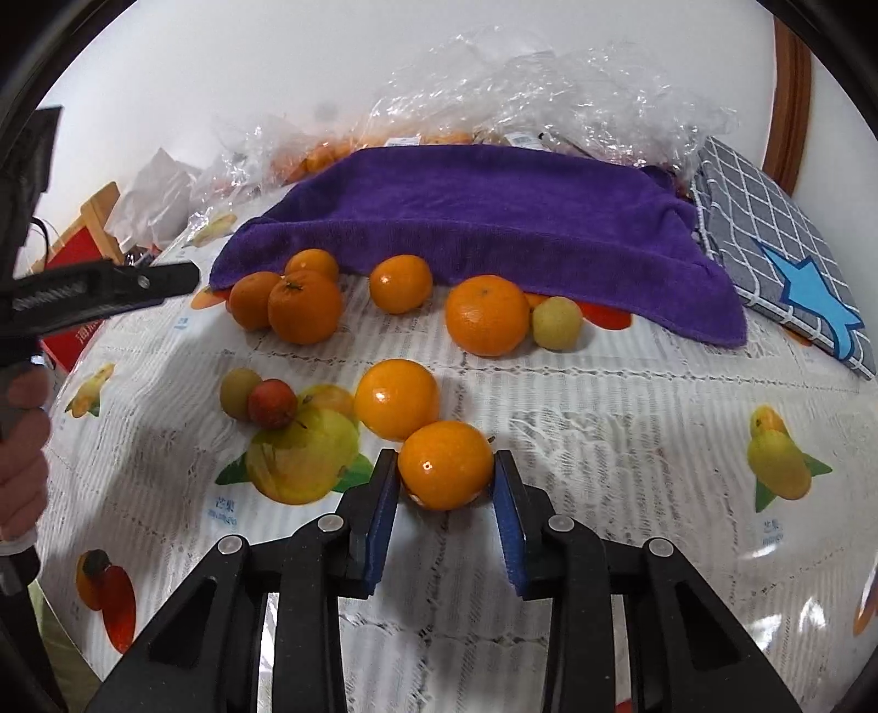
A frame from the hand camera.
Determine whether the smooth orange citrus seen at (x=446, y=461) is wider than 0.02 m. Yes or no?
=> yes
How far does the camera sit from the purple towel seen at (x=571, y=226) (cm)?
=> 24.2 cm
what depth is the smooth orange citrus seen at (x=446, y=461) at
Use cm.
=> 10.3 cm
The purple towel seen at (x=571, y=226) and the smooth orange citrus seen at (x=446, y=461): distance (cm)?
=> 22.6 cm
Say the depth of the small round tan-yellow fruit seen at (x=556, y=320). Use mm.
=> 154 mm
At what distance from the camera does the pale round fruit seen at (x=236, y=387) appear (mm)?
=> 139 mm
